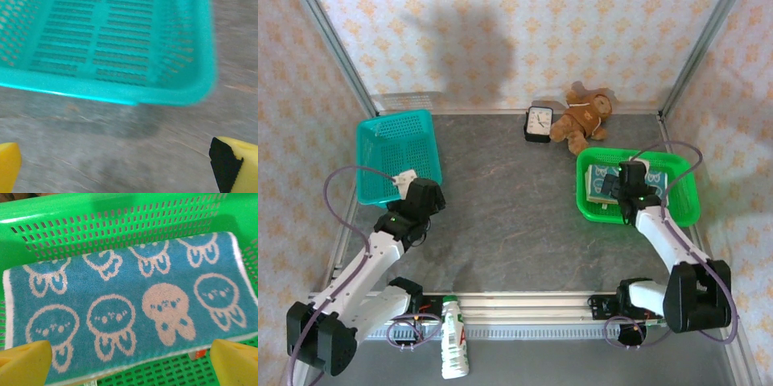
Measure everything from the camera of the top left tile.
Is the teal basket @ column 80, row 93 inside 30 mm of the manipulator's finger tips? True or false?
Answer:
false
